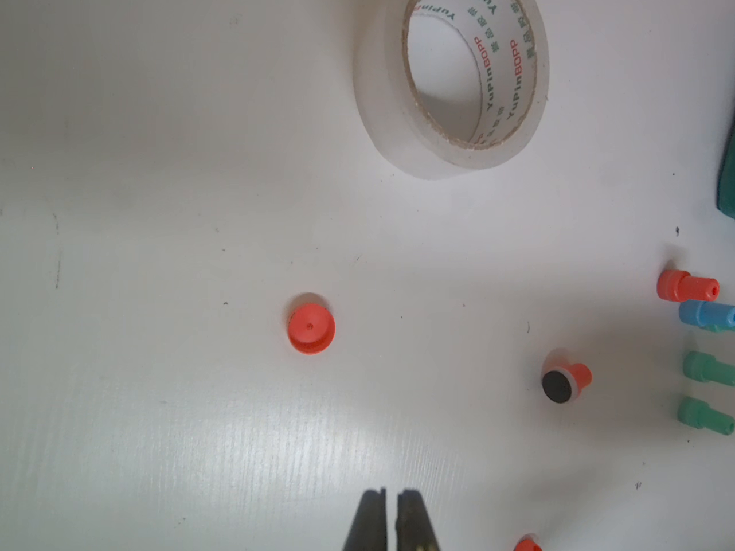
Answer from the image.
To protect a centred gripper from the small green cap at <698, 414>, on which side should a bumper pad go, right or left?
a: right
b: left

a

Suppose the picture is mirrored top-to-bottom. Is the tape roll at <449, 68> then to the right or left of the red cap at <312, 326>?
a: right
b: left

a

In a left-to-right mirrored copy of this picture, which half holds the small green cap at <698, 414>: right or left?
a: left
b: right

a

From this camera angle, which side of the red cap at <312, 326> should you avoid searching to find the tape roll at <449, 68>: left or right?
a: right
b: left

b

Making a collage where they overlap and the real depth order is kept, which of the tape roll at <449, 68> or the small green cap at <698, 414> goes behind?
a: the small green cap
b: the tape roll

a

